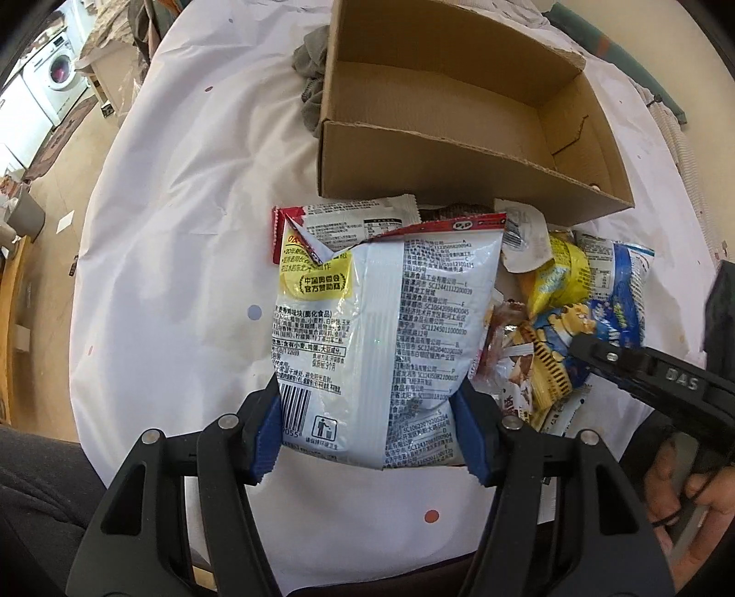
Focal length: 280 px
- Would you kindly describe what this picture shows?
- A gripper with blue pads is around a silver-and-white printed packet, with other colourful packets and an open cardboard box nearby in an indoor room.
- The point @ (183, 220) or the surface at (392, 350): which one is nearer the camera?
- The surface at (392, 350).
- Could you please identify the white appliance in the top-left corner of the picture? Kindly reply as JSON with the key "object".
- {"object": "washing machine"}
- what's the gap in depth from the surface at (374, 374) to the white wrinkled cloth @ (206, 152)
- 12.6 cm.
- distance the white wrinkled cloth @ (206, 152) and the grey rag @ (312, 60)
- 15.8 cm.
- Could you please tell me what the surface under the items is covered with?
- The surface is covered with a wrinkled white cloth that has a few small coloured dots on it.
